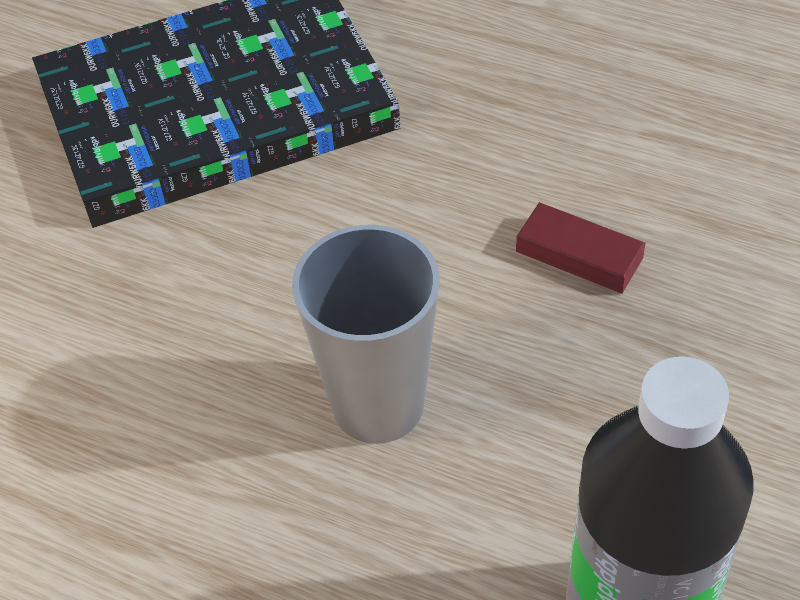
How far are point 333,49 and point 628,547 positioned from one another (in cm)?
42.7

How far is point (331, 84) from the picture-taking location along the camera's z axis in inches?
32.48

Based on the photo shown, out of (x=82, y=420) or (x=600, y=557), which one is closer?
(x=600, y=557)

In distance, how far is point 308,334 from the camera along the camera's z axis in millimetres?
635

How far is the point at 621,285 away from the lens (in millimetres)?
742

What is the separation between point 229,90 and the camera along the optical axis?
0.826 metres

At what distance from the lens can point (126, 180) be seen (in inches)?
30.89

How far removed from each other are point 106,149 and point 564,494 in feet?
1.091

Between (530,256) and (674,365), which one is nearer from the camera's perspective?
(674,365)

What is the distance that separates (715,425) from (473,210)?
0.331 m

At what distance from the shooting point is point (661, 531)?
50.6 cm

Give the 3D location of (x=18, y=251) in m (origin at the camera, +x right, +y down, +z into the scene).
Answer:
(-0.215, -0.027, 0.784)

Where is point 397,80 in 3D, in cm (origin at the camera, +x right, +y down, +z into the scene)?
(-0.2, -13.5, 85.6)

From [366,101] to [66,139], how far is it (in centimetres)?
17.6

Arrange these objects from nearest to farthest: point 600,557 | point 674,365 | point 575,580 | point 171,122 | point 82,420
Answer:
1. point 674,365
2. point 600,557
3. point 575,580
4. point 82,420
5. point 171,122

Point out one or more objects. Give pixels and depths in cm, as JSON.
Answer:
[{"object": "cup", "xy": [370, 301], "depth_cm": 68.4}, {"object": "book", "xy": [211, 100], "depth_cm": 82.1}]

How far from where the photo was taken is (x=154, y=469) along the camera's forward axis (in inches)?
27.30

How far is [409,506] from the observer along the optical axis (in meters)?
0.675
